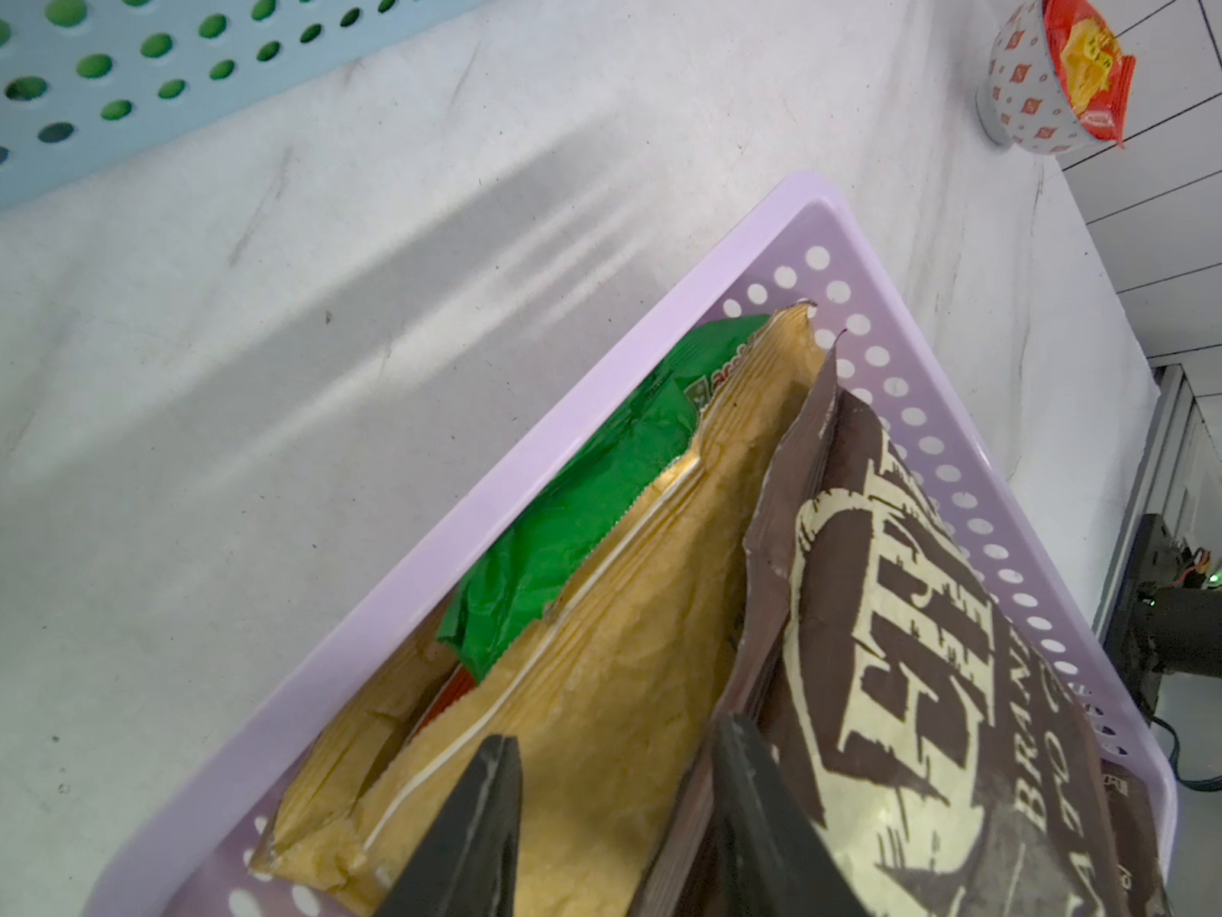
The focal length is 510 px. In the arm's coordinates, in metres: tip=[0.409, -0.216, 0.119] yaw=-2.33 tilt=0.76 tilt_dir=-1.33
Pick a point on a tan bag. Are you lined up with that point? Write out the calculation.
Tan bag: pixel (623, 635)
Going straight down, the gripper lands at: (551, 722)
Error right in the picture ≈ 0.020 m
Error up in the picture ≈ 0.015 m
Picture right, in the arm's axes = (cos(yaw), sin(yaw)) = (cos(-2.33), sin(-2.33)) = (-0.688, -0.725)
Picture up, in the arm's axes = (-sin(yaw), cos(yaw)) = (0.725, -0.688)
Move = error right * picture right + error up * picture up = 0.020 * (-0.688, -0.725) + 0.015 * (0.725, -0.688) = (-0.003, -0.025) m
New position = tip + move = (0.409, -0.216) + (-0.003, -0.025) = (0.406, -0.241) m
Distance to move = sqrt((-0.003)^2 + (-0.025)^2) = 0.025 m
Lined up (within 0.02 m)? 0.025 >= 0.02, so no
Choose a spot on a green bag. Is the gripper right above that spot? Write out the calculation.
Green bag: pixel (583, 507)
Going straight down, the gripper lands at: (551, 722)
Error right in the picture ≈ 0.019 m
Error up in the picture ≈ 0.045 m
Picture right, in the arm's axes = (cos(yaw), sin(yaw)) = (cos(-2.33), sin(-2.33)) = (-0.688, -0.725)
Picture up, in the arm's axes = (-sin(yaw), cos(yaw)) = (0.725, -0.688)
Move = error right * picture right + error up * picture up = 0.019 * (-0.688, -0.725) + 0.045 * (0.725, -0.688) = (0.020, -0.045) m
New position = tip + move = (0.409, -0.216) + (0.020, -0.045) = (0.429, -0.261) m
Distance to move = sqrt(0.020^2 + (-0.045)^2) = 0.049 m
Lined up (within 0.02 m)? 0.049 >= 0.02, so no
